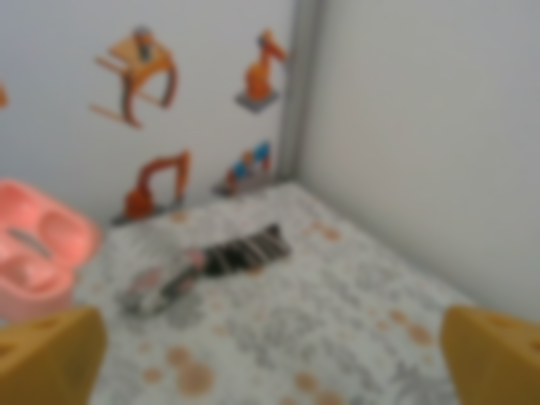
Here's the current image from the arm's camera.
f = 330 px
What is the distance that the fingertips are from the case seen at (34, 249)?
11.5 cm in a straight line.
